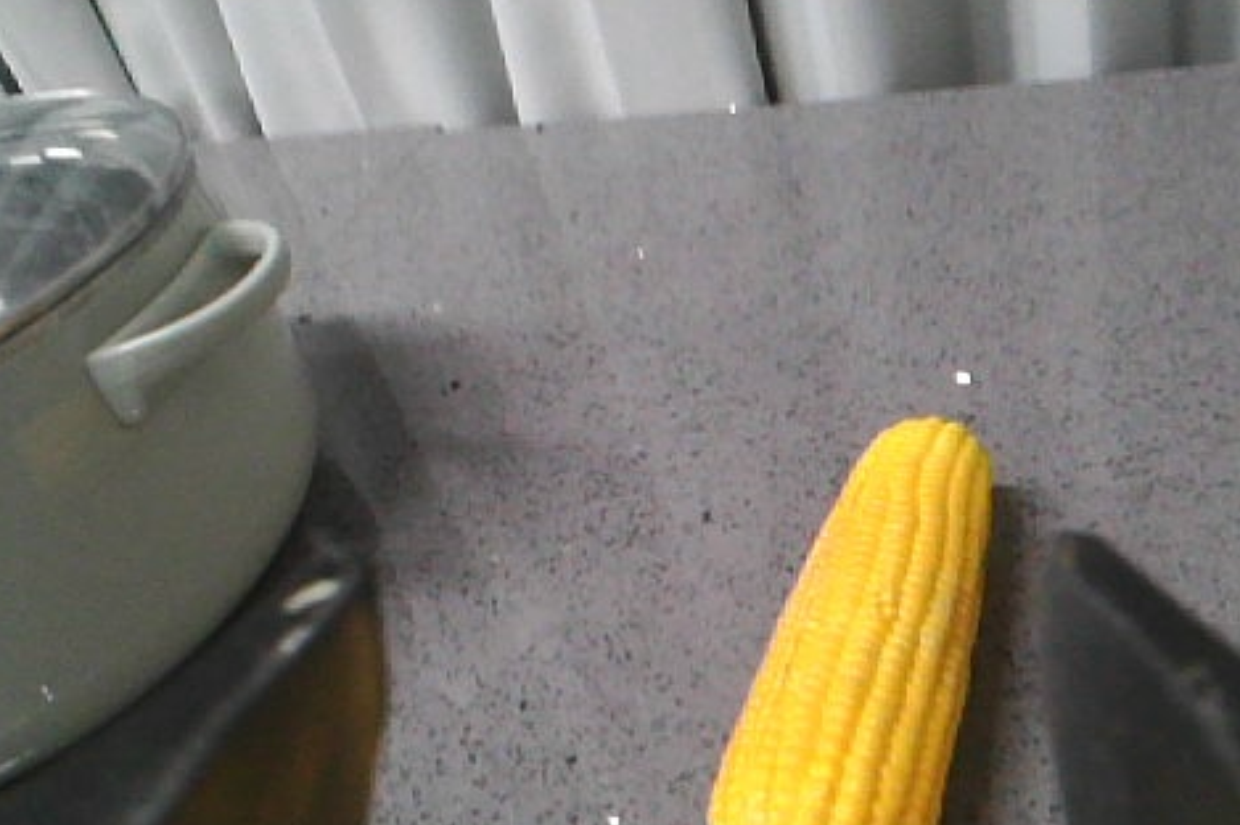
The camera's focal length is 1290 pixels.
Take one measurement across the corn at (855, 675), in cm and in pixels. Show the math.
Physical size: about 4.9 cm
Endpoints: (766, 653), (964, 702)
Apparent size = sqrt((964 - 766)^2 + (702 - 653)^2) = 204 px
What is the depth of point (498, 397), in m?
0.515
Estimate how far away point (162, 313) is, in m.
0.375
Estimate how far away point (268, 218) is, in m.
0.708
